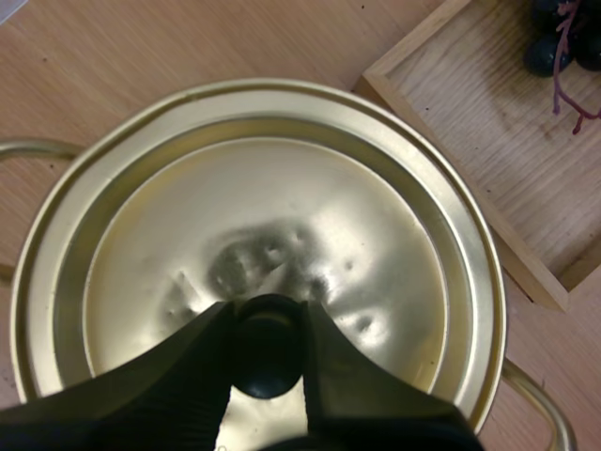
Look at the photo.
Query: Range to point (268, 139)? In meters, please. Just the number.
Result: 0.136
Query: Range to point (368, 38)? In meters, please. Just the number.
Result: 0.200
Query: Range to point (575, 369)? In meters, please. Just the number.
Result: 0.211
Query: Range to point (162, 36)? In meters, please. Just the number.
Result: 0.195
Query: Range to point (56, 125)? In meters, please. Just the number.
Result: 0.194
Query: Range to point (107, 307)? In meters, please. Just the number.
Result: 0.136
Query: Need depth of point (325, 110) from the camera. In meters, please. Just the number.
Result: 0.129
